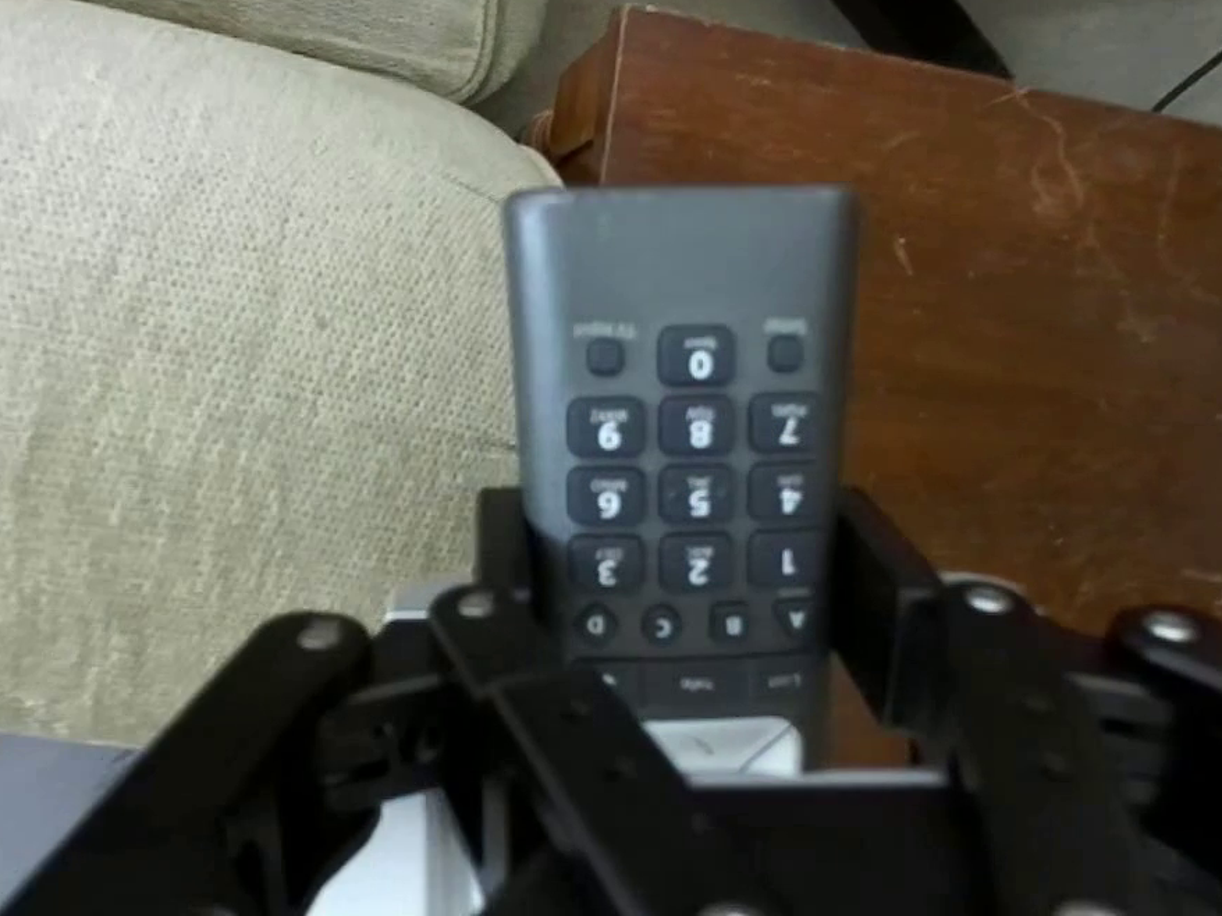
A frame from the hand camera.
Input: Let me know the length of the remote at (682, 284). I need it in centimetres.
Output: Roughly 7.9 cm at its longest.
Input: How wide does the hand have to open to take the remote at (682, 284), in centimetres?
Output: Somewhere near 4.6 cm.
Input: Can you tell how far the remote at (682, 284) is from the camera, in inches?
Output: Looks like 5.6 in.
